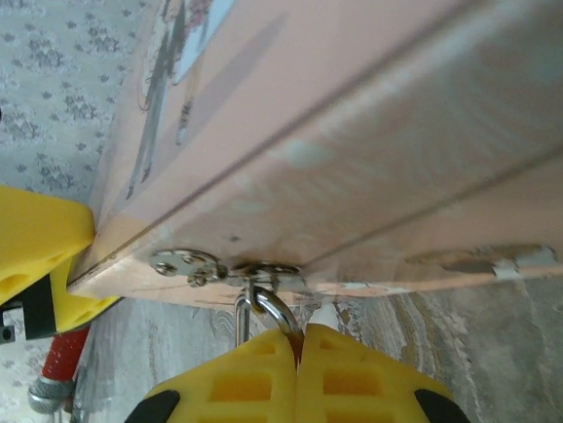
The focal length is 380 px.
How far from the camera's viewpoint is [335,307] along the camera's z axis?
148 mm

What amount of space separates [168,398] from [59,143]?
0.636 metres

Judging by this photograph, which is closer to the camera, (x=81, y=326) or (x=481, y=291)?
(x=481, y=291)

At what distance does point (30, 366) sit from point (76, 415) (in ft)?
0.693

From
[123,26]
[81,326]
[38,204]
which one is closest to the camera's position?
[38,204]

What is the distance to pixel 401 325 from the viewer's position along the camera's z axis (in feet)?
0.398

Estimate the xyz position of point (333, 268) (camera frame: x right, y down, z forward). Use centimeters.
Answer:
(1.3, 1.4, 9.4)

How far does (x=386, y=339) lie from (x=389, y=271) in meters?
0.041

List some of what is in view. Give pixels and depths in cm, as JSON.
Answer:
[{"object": "padlock", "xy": [264, 306], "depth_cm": 9.3}]

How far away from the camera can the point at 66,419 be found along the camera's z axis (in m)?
0.518

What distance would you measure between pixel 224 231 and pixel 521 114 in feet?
0.168

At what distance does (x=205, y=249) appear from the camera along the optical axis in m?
0.082

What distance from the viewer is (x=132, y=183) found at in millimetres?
109

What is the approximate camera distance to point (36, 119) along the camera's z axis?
22.59 inches

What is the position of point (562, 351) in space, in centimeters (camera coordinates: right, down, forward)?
(6.4, 3.2, 8.4)

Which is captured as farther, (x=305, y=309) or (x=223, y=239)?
(x=305, y=309)

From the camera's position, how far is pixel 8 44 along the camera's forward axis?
1.799 feet

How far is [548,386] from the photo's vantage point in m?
0.085
